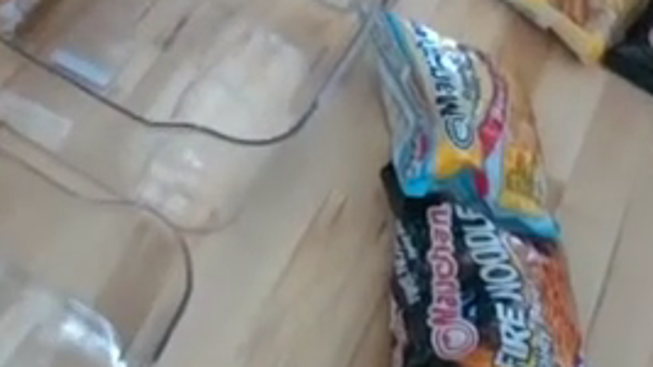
Point [28, 248] — depth? Tell me briefly.

Looks like 15.2 inches.

Which has the lower depth value, point [172, 348] or point [370, 25]? Tell me briefly.

Point [172, 348], it seems.

What's the distance from my viewpoint to point [639, 47]? Answer in a sentence.

I'd say 23.2 inches.

Please compare point [363, 140] and point [546, 316] and say which is nearer to the camera. Answer in a sentence.

Point [546, 316] sits closer.

Range to point [165, 196]? Tell me briefly.

Looks like 16.7 inches.

